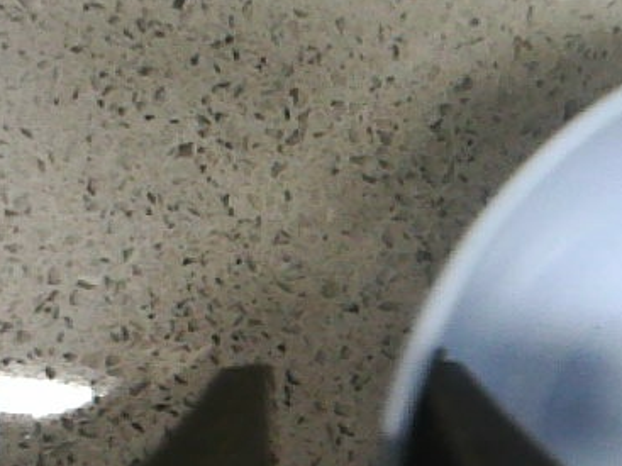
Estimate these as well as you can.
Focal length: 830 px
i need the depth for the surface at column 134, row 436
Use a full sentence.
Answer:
The scene depth at the surface at column 134, row 436 is 6.1 in.
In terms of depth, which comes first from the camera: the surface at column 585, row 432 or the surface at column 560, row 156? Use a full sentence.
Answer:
Of the two, the surface at column 585, row 432 and the surface at column 560, row 156, the one nearest the camera is the surface at column 560, row 156.
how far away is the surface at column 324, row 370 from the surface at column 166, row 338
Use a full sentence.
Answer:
The Euclidean distance from the surface at column 166, row 338 to the surface at column 324, row 370 measures 1.2 in.
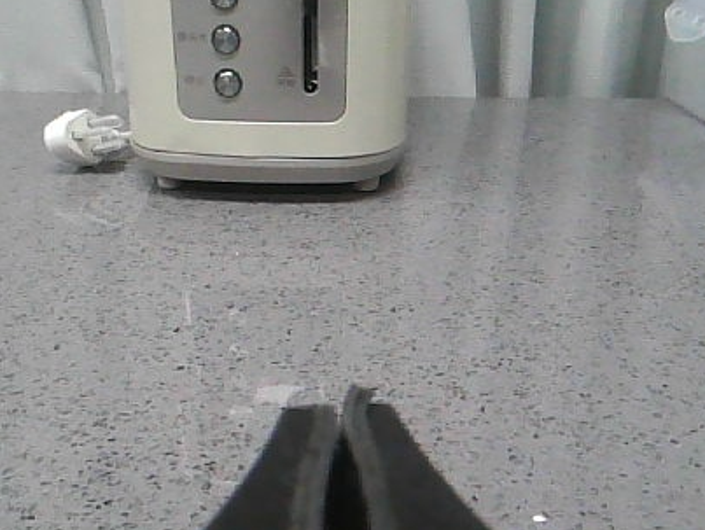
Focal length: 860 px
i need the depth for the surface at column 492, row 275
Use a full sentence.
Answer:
The scene depth at the surface at column 492, row 275 is 14.7 in.
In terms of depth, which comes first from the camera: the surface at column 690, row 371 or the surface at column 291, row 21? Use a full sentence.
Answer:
Of the two, the surface at column 690, row 371 and the surface at column 291, row 21, the one nearest the camera is the surface at column 690, row 371.
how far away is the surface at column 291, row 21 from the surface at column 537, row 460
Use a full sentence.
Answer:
The Euclidean distance from the surface at column 537, row 460 to the surface at column 291, row 21 measures 9.6 in.
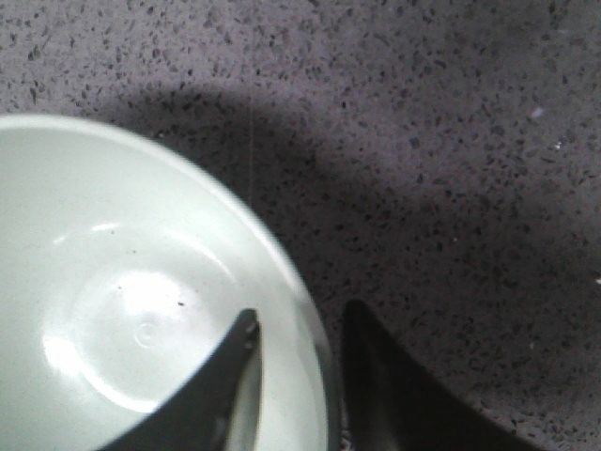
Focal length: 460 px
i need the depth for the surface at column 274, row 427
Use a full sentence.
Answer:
The scene depth at the surface at column 274, row 427 is 5.7 in.
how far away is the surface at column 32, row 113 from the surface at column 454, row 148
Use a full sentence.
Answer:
The Euclidean distance from the surface at column 454, row 148 to the surface at column 32, row 113 measures 5.6 in.
